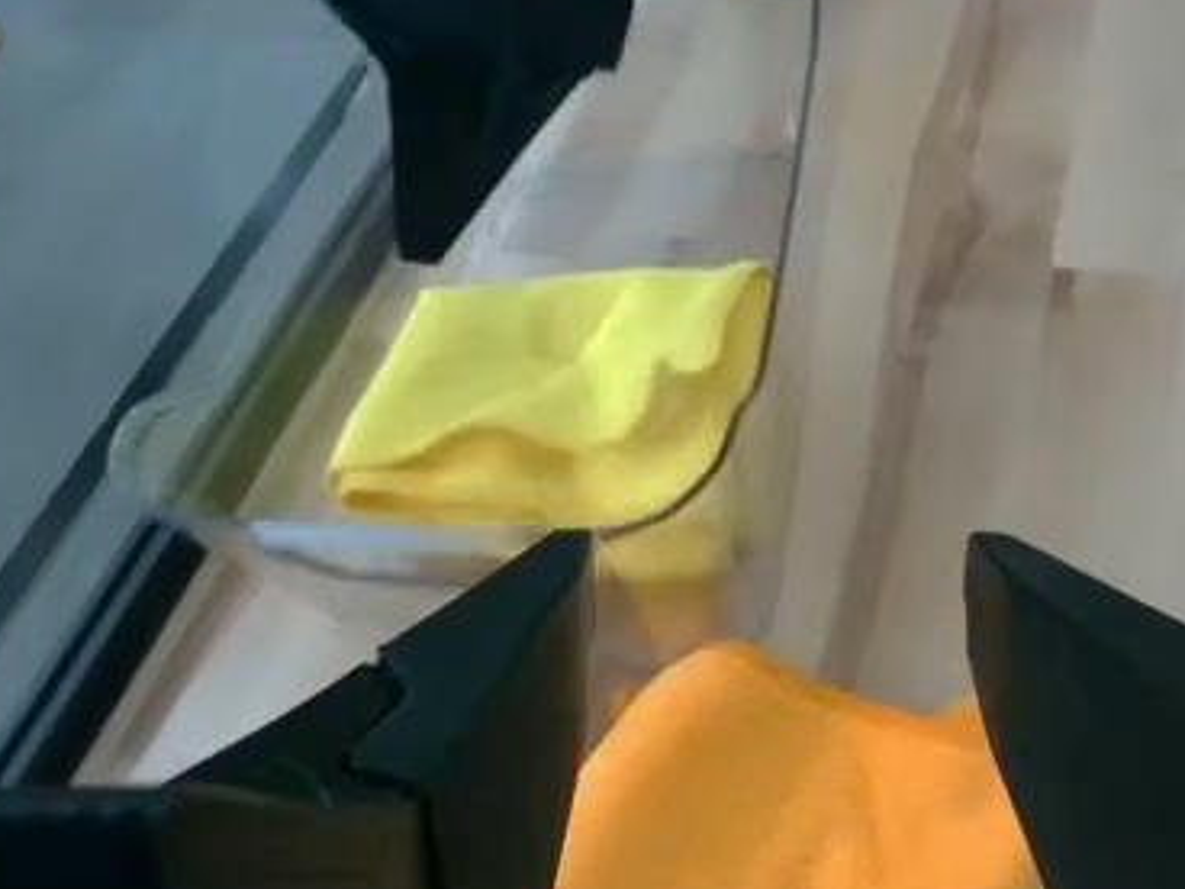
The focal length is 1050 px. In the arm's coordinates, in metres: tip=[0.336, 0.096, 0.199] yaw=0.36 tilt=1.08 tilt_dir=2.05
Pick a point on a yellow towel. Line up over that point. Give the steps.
Yellow towel: at (558, 388)
Going straight down, the gripper lands: below the image
Error right in the image ~ -0.082 m
Error up in the image ~ 0.160 m
Image right, in the arm's axes = (cos(yaw), sin(yaw)) = (cos(0.36), sin(0.36)) = (0.936, 0.352)
Image up, in the arm's axes = (-sin(yaw), cos(yaw)) = (-0.352, 0.936)
Move = error right * image right + error up * image up = -0.082 * (0.936, 0.352) + 0.160 * (-0.352, 0.936) = (-0.133, 0.121) m
New position = tip + move = (0.336, 0.096) + (-0.133, 0.121) = (0.203, 0.217) m
Length of the move = sqrt((-0.133)**2 + 0.121**2) = 0.180 m
Lined up to begin with (within 0.02 m)? 0.180 >= 0.02, so no
